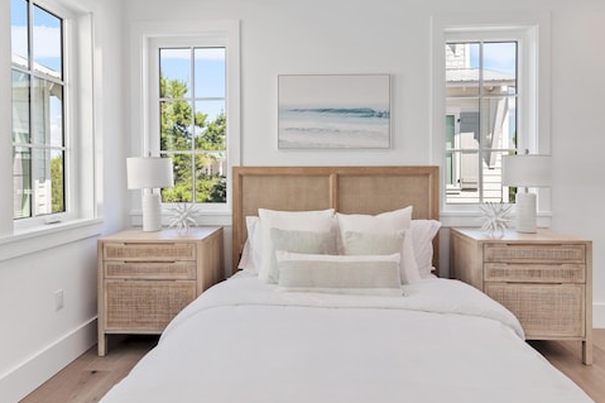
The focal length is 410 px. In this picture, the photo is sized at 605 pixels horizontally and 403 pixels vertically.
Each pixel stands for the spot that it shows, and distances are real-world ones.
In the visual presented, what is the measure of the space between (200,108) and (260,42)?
0.72 m

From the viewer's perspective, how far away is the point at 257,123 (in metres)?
3.16

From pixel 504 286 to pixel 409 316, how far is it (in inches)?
40.6

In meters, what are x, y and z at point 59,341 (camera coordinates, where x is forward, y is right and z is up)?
(2.55, -1.45, -0.83)

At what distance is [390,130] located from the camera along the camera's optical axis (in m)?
3.08

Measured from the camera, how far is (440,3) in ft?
9.83

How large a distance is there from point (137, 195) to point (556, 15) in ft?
11.4

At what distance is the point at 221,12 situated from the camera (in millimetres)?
3095

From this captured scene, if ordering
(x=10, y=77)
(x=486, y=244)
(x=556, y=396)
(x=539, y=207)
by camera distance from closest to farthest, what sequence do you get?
(x=556, y=396) → (x=10, y=77) → (x=486, y=244) → (x=539, y=207)

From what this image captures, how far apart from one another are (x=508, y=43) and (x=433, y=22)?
2.14ft

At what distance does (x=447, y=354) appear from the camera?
151 centimetres

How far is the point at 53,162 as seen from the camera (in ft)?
8.67

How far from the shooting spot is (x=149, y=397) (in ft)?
4.13

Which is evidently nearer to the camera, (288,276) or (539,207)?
(288,276)

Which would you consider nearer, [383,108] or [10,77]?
[10,77]

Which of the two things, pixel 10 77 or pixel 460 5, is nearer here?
pixel 10 77

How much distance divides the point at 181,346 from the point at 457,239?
81.4 inches

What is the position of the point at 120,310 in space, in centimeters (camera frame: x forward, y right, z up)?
(271, -116, -69)

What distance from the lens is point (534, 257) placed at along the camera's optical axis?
8.44ft

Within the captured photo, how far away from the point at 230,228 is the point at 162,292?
29.3 inches

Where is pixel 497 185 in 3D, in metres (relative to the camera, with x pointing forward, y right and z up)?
(3.22, 1.54, 0.13)

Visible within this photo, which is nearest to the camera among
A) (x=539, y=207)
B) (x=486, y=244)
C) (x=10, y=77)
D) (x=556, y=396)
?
(x=556, y=396)

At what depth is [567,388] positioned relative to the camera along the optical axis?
1320 mm
